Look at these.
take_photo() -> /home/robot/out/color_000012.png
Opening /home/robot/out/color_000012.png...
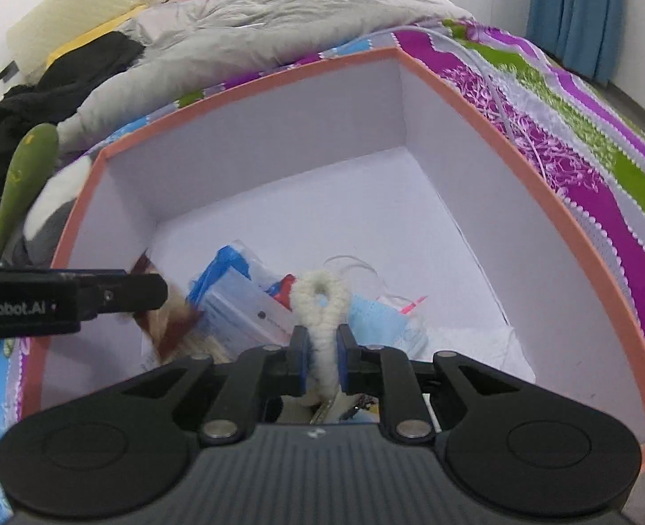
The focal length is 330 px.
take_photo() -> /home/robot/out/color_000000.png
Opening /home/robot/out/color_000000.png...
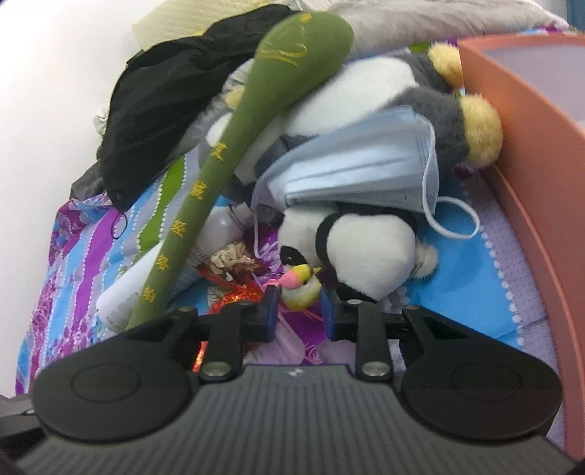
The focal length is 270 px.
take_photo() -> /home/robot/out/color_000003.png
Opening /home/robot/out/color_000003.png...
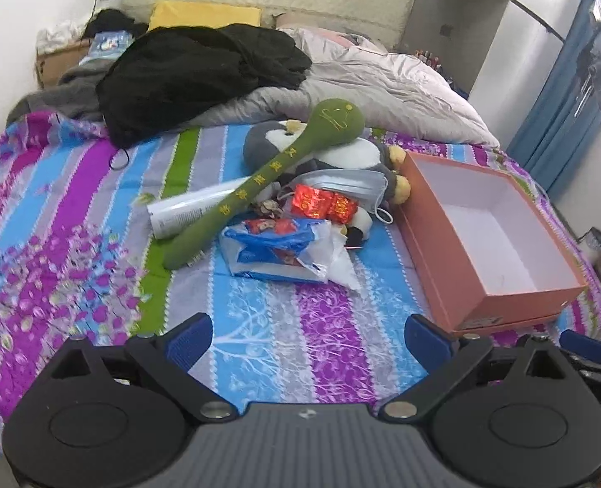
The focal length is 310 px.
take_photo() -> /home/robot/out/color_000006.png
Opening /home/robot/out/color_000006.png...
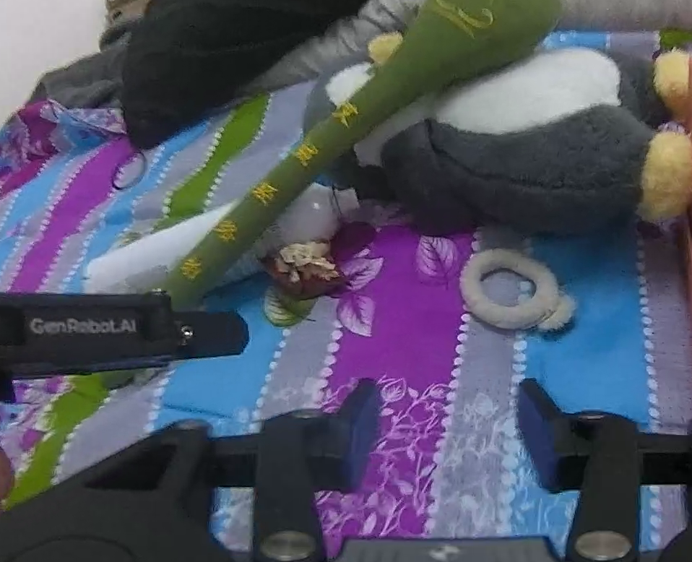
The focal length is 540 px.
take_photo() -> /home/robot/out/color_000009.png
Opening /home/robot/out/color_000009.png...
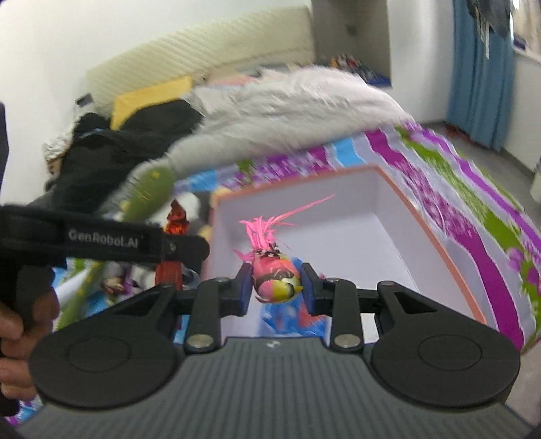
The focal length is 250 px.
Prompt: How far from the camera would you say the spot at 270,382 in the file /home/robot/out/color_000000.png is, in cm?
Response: 5.2

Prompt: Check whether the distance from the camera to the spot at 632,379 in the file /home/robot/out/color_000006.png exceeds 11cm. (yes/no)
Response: Yes

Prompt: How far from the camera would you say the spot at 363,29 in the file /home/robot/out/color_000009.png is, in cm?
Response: 152.6

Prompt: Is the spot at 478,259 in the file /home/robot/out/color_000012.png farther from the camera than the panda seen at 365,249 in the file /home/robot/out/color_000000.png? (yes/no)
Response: Yes

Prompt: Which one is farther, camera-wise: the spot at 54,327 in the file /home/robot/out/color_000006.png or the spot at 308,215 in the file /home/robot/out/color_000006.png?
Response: spot at 308,215 in the file /home/robot/out/color_000006.png

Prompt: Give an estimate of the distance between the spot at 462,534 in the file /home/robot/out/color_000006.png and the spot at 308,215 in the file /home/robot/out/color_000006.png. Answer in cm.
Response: 23.9

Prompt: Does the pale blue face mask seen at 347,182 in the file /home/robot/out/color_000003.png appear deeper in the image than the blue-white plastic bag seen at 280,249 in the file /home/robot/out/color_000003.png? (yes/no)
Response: Yes

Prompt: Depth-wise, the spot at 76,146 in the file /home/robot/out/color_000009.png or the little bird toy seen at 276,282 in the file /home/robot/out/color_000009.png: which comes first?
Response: little bird toy seen at 276,282 in the file /home/robot/out/color_000009.png

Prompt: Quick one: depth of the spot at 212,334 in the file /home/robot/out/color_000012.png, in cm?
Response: 19.4

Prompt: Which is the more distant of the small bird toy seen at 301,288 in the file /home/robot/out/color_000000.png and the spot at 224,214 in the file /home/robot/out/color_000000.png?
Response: spot at 224,214 in the file /home/robot/out/color_000000.png

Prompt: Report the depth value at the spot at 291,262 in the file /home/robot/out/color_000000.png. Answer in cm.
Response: 19.8

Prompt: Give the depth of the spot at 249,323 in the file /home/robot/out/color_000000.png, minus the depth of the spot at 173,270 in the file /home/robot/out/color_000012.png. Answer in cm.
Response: -21.8

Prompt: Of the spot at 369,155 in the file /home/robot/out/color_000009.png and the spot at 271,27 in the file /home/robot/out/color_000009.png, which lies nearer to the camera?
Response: spot at 369,155 in the file /home/robot/out/color_000009.png

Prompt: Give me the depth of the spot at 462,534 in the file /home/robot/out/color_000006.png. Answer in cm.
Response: 23.4

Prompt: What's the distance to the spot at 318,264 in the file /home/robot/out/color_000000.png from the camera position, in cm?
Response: 19.3

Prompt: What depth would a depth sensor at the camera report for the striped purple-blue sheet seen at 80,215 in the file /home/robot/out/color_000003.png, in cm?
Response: 45.6

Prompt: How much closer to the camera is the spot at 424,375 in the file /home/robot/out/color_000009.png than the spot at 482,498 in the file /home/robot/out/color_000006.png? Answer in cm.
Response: 20.5

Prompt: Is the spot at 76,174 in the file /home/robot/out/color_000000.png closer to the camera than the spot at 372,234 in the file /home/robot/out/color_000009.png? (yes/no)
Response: No

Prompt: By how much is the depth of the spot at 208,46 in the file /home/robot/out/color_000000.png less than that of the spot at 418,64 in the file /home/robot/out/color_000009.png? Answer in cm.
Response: 102.7

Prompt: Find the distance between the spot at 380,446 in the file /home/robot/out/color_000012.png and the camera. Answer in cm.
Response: 5.2

